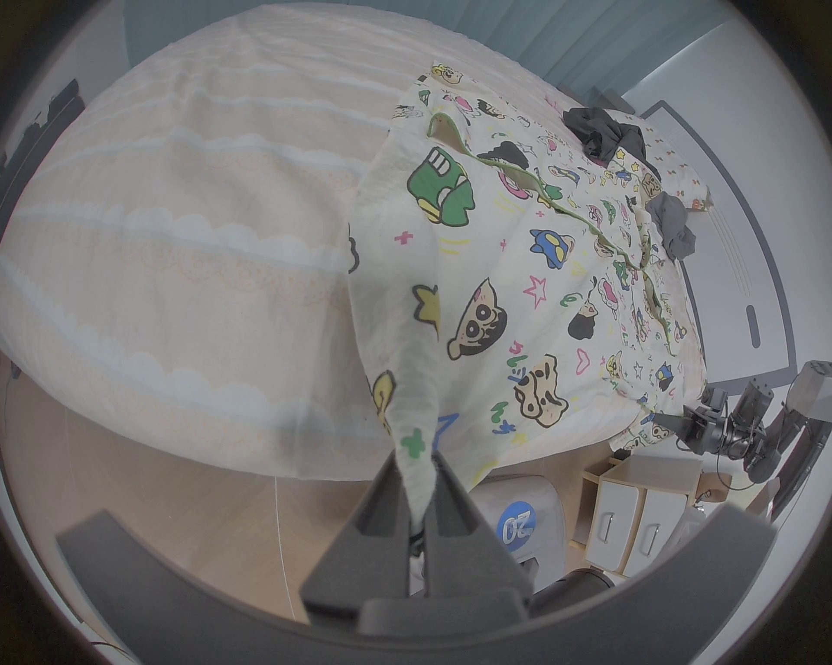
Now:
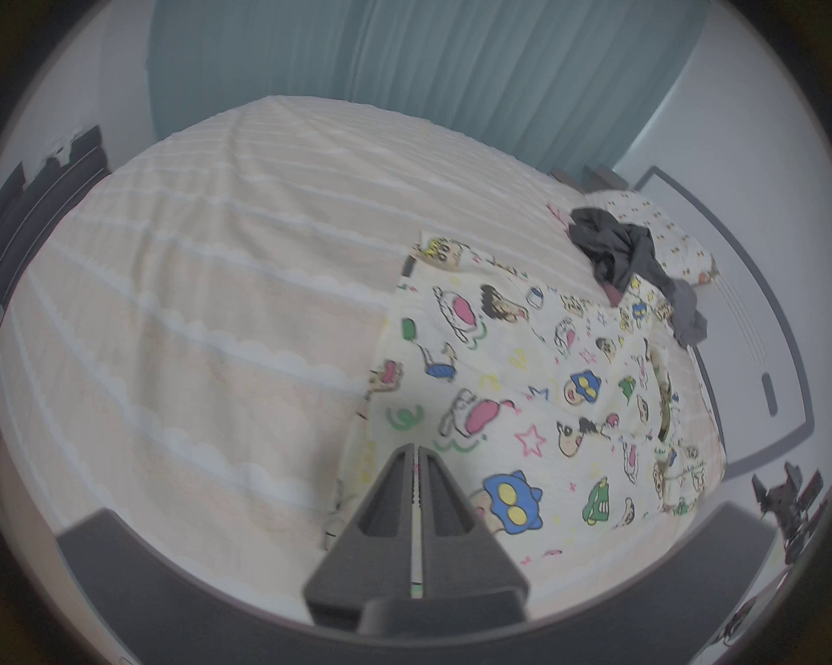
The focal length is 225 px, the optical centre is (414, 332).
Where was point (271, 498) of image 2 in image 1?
[302, 158]
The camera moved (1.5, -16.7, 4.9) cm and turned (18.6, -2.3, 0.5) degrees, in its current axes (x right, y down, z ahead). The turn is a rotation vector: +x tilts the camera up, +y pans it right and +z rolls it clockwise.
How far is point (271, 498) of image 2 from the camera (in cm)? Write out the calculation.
Same point in image 1: (302, 158)
Lens distortion: too large to triangulate
Depth by eye ≈ 9.9 cm
